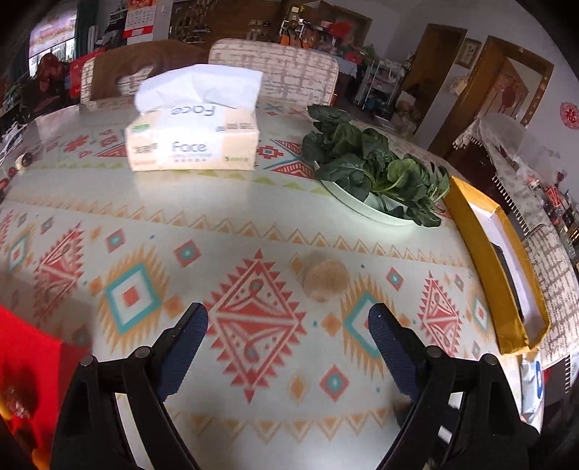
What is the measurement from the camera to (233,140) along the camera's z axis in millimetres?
193

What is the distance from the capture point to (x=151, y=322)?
0.404 feet

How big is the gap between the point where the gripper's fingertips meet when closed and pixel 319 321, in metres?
0.04

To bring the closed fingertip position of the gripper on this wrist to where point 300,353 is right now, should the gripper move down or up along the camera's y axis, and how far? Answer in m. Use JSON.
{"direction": "down", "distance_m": 0.039}

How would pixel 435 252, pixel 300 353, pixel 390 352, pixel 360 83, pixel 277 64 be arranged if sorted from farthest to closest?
1. pixel 360 83
2. pixel 277 64
3. pixel 435 252
4. pixel 300 353
5. pixel 390 352

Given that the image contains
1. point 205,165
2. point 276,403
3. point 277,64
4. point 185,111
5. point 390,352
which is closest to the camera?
point 390,352

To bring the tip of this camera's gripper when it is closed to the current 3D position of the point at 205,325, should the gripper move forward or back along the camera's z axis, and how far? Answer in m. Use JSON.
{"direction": "back", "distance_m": 0.025}

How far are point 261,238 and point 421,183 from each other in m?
0.18

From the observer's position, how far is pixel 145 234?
6.27 inches

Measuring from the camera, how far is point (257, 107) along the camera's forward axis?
360 millimetres

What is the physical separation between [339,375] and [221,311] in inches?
3.68

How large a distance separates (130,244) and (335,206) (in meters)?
0.20

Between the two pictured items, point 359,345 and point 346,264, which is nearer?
point 359,345

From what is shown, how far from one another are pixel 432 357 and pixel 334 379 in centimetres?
8.8

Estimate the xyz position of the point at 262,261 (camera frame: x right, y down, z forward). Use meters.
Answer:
(-0.020, 0.014, 0.173)

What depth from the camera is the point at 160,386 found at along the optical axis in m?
0.06

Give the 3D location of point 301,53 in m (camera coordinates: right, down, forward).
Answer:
(0.041, -0.583, 0.496)

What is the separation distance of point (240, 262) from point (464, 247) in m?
0.32

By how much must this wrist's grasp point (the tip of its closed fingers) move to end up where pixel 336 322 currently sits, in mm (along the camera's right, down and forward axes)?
(36, 24, 26)

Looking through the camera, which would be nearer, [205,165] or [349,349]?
[349,349]

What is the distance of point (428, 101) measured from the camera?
6.928ft

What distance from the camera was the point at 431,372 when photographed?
0.06 metres

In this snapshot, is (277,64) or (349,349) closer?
(349,349)

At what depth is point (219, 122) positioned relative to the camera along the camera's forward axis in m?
0.18

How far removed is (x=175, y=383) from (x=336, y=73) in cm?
80.4

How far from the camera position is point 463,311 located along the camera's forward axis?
191 mm

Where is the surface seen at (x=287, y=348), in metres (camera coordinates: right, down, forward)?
(-0.001, 0.070, 0.138)
